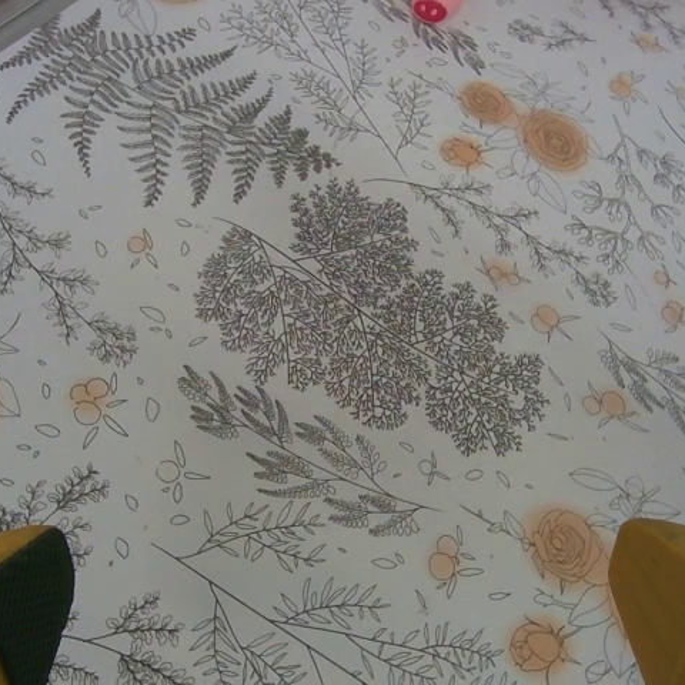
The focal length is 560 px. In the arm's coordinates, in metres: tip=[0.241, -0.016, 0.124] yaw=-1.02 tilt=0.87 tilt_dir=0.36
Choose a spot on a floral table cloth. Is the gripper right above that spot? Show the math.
Floral table cloth: pixel (336, 307)
Spot straight below the gripper: (270, 569)
Gap right in the picture ≈ 0.025 m
Gap up in the picture ≈ 0.103 m
Picture right, in the arm's axes = (cos(yaw), sin(yaw)) = (cos(-1.02), sin(-1.02)) = (0.523, -0.852)
Picture up, in the arm's axes = (-sin(yaw), cos(yaw)) = (0.852, 0.523)
Move = gap right × picture right + gap up × picture up = 0.025 × (0.523, -0.852) + 0.103 × (0.852, 0.523) = (0.101, 0.033) m
Goal = tip + move = (0.241, -0.016) + (0.101, 0.033) = (0.342, 0.017) m
Length of the move = √(0.101² + 0.033²) = 0.106 m
Lined up (within 0.02 m)? 0.106 ≥ 0.02, so no
